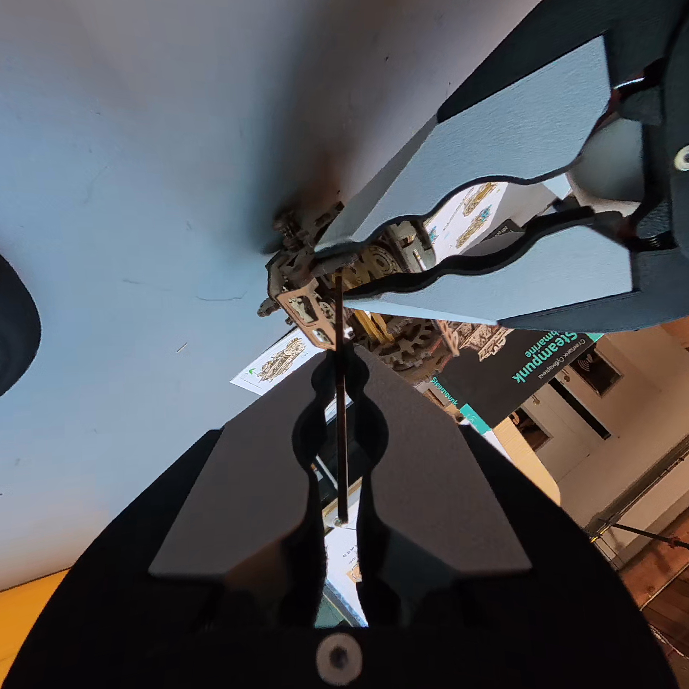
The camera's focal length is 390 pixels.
**Question:** Depth check: which is nearer the camera, pixel 230,209 or pixel 0,120?
**Answer:** pixel 0,120

**Question:** Is the gap between the camera and pixel 79,267 smaller than 9 inches?
**Answer:** yes

**Question:** Please determine how far apart pixel 580,429 and pixel 435,381 are. [inches]
**Answer:** 193.3 inches

**Question:** closer to camera: pixel 476,62 or pixel 3,170?
**Answer:** pixel 3,170

**Question:** am i right that pixel 435,381 is further from camera than pixel 580,429
**Answer:** no

